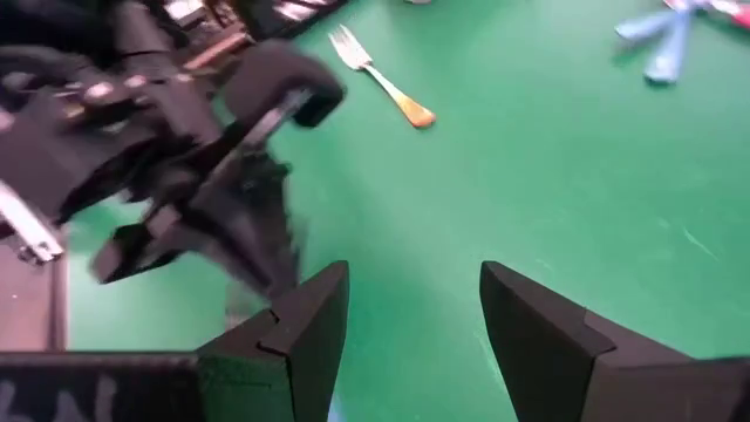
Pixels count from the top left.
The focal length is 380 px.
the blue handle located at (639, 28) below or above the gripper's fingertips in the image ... above
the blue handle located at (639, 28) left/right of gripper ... right
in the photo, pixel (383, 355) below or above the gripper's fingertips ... below
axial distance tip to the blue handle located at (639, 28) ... 10.2 inches
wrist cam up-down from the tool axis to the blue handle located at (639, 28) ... 3.5 inches up
